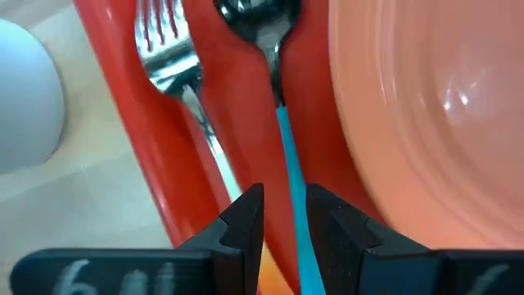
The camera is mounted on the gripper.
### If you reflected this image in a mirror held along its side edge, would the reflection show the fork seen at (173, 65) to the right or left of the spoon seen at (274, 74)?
right

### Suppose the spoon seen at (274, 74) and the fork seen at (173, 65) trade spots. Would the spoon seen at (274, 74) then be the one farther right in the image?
no

